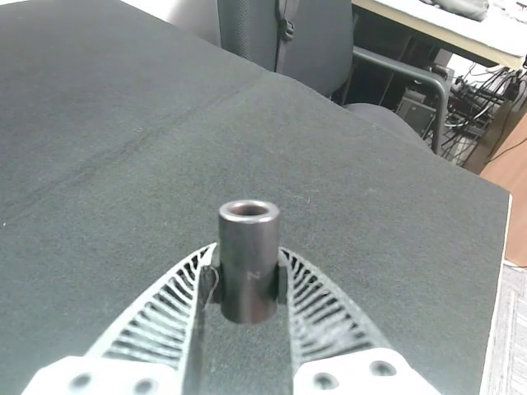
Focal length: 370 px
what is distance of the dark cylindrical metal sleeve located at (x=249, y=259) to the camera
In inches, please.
Around 4.5 in

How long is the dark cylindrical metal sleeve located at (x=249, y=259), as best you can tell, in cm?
Around 4.0 cm

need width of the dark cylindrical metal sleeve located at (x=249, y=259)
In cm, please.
Around 1.8 cm

